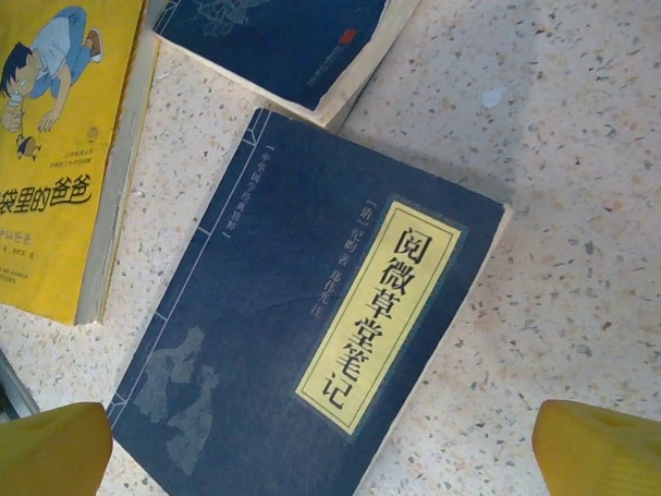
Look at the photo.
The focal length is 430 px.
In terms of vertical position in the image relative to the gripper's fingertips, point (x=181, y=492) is further down.
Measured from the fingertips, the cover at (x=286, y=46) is 171 mm away.
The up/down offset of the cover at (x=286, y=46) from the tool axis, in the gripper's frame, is 76 mm up.
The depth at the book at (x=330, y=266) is 185 mm.
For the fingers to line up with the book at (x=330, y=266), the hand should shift 5 mm to the right.
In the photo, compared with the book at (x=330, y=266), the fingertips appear lower.
